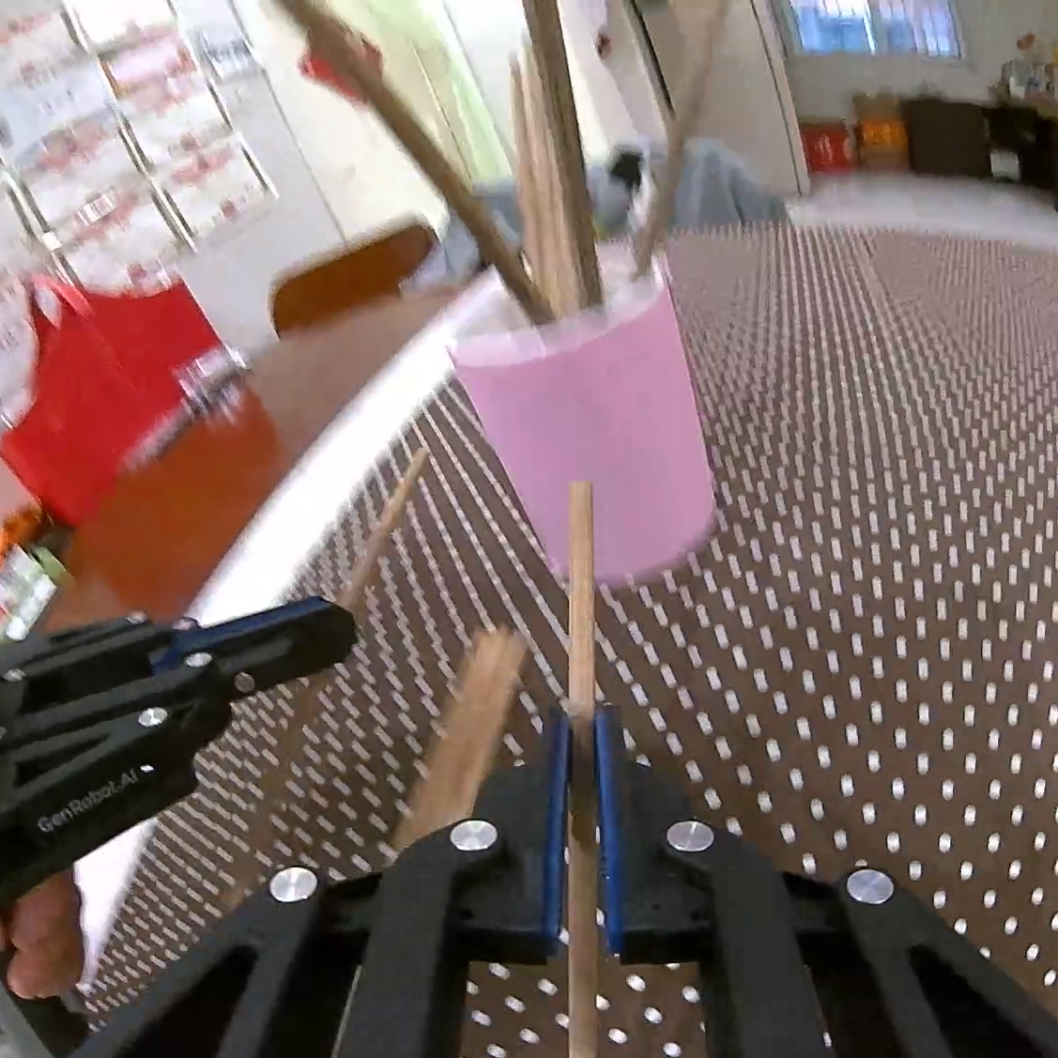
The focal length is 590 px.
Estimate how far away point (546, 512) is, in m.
0.235
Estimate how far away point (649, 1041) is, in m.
0.128
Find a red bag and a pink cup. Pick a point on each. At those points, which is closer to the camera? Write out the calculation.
Red bag: at (115, 361), depth: about 69.1 cm
Pink cup: at (595, 400), depth: about 19.2 cm
Compare the depths: 19.2 < 69.1
Closer to the camera: pink cup
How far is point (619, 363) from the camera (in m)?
0.185
